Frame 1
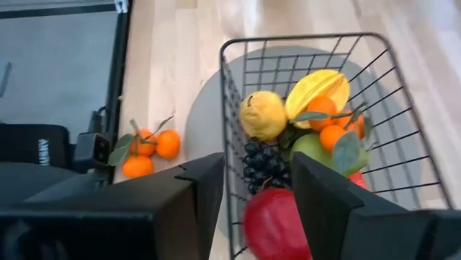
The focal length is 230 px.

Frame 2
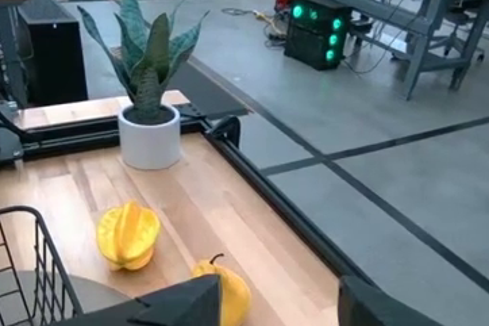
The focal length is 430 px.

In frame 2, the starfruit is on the left.
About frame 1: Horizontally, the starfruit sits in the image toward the right.
